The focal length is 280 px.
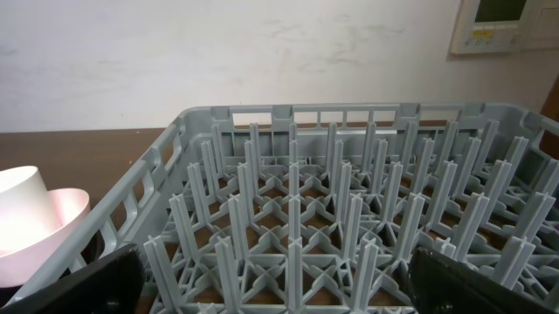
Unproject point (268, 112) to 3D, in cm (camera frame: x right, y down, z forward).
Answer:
(-1.3, -6.9, 44.1)

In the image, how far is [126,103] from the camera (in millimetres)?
604

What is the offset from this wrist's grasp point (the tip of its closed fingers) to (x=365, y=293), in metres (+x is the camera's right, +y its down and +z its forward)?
(0.071, 0.075, 0.130)

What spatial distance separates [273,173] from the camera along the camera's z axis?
44.5 cm

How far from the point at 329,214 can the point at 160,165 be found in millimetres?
210

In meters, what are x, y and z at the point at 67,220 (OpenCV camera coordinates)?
(-0.258, 0.079, 0.346)

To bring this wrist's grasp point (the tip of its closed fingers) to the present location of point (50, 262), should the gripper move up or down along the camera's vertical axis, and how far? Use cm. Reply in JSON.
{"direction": "down", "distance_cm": 3.6}

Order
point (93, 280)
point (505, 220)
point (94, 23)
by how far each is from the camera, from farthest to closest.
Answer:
point (94, 23) > point (505, 220) > point (93, 280)

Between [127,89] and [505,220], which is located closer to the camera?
[505,220]

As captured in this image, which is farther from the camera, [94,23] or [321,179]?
[94,23]

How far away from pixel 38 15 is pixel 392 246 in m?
0.707

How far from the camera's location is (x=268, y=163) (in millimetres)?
468

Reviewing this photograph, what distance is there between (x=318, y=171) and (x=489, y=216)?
222mm

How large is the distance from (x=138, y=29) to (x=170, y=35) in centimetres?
6.1

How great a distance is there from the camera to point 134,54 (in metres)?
0.557

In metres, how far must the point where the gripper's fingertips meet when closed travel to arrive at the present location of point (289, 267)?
0.126

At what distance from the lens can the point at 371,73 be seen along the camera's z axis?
58.3 centimetres

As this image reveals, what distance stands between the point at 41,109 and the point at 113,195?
0.529 metres

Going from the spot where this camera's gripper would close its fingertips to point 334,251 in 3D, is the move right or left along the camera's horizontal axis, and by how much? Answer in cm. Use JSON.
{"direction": "right", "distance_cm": 6.0}

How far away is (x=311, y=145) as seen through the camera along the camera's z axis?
18.15 inches

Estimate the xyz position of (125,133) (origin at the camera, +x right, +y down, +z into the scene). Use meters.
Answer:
(-0.336, -0.052, 0.626)

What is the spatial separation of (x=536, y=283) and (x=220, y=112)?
416 mm

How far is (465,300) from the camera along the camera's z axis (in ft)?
0.227

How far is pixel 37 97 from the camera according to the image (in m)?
0.595

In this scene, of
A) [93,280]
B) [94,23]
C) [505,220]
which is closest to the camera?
[93,280]

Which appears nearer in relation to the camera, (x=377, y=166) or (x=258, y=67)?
(x=377, y=166)

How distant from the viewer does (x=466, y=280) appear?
6.9 cm
